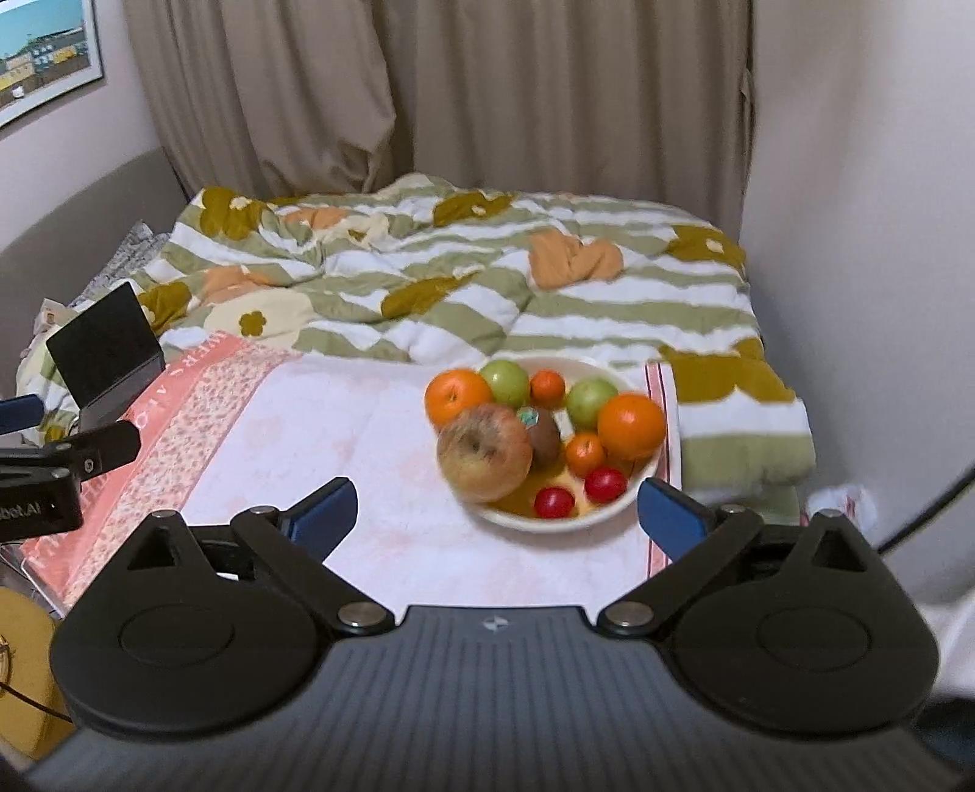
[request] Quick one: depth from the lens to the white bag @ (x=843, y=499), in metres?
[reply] The camera is 0.584 m from the white bag @ (x=843, y=499).
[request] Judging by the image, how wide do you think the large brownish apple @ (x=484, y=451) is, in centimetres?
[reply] I'd estimate 7.0 cm.
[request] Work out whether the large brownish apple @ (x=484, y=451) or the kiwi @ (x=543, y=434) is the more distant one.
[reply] The kiwi is more distant.
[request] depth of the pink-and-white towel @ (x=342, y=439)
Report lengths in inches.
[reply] Maybe 17.6 in.
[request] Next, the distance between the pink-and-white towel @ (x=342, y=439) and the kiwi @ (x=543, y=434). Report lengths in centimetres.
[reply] I get 20.8 cm.
